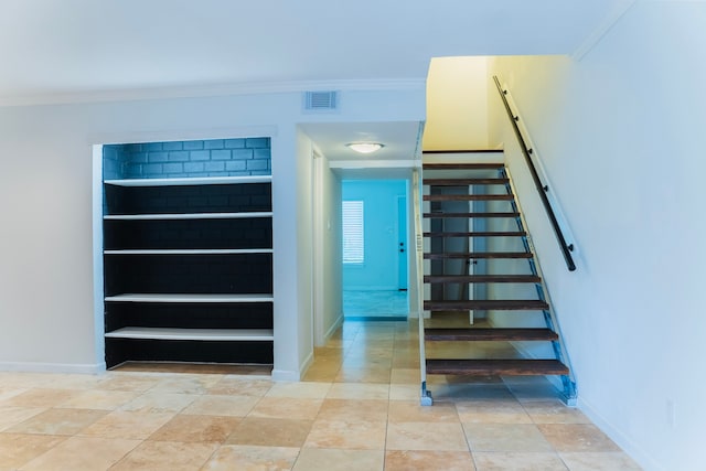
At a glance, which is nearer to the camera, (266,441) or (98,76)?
(266,441)

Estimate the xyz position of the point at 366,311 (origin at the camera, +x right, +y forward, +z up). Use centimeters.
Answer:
(22, 726, -120)

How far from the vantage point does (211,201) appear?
4336mm

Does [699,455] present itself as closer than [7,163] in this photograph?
Yes

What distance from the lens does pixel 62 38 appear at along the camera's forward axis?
2797 mm

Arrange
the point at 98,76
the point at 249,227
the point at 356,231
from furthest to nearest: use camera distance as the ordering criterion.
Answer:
the point at 356,231
the point at 249,227
the point at 98,76

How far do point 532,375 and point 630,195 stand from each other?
160 cm

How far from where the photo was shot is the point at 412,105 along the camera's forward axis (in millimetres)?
3645

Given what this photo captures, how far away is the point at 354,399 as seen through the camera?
3.30 metres

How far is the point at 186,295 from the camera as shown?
424cm

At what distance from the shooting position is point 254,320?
4.30 metres

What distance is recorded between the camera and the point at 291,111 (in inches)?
146

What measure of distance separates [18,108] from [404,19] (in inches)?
138

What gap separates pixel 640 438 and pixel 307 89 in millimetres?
3147

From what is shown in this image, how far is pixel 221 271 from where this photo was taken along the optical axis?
4367 millimetres

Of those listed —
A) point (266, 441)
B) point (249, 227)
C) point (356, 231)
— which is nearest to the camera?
point (266, 441)

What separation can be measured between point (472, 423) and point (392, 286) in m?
7.13

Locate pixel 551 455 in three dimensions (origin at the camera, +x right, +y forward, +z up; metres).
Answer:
(1.05, 2.44, -1.16)

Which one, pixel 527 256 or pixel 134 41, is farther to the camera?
pixel 527 256

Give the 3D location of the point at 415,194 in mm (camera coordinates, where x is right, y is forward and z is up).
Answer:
(540, 4004, 354)

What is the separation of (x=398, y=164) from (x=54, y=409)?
13.0 feet

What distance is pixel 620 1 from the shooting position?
241cm

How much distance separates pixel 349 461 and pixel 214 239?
103 inches
